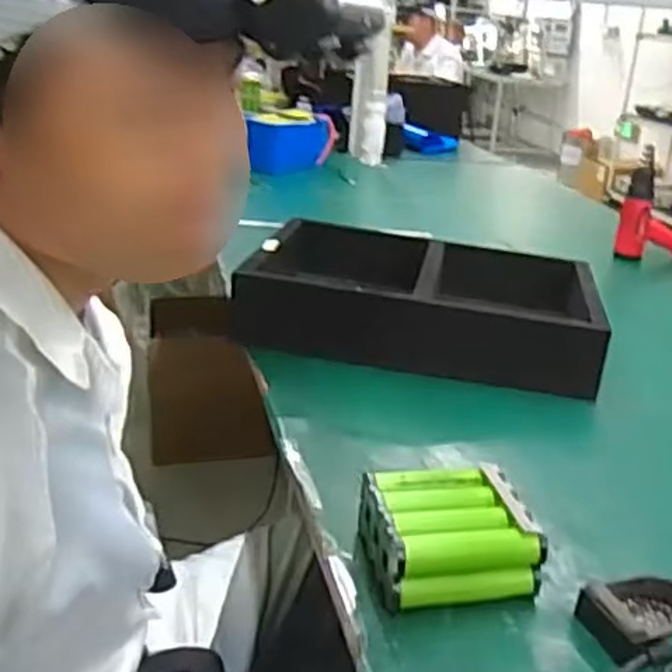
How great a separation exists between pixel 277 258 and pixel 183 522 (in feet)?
2.083

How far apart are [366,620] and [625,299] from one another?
1.201 m

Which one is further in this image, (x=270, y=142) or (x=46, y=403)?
(x=270, y=142)

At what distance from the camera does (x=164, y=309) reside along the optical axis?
7.009ft

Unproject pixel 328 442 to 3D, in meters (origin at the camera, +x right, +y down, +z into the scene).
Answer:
(-0.003, 0.125, 0.974)

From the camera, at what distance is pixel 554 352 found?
1.099m

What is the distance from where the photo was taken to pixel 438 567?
691 mm

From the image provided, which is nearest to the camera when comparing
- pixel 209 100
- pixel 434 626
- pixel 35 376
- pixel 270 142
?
pixel 35 376

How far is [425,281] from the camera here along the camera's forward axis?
1190 mm

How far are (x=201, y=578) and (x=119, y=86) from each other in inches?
22.68

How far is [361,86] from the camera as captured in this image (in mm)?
2397

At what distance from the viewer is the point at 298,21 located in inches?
15.56

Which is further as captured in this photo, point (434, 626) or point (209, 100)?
point (434, 626)

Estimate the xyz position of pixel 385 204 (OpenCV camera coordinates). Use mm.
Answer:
(153, -388, 2343)

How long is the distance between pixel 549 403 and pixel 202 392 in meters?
1.197

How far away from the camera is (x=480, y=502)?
75.0cm

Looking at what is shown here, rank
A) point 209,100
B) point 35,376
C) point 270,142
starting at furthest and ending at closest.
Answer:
point 270,142
point 209,100
point 35,376

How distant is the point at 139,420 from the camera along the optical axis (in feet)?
6.741

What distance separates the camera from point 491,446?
1030 millimetres

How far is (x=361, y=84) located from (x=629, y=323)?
3.868 feet

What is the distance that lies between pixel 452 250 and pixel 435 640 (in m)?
0.794

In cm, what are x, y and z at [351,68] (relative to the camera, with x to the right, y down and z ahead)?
(5.7, -81.5, 243.1)

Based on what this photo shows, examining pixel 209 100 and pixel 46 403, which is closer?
pixel 46 403
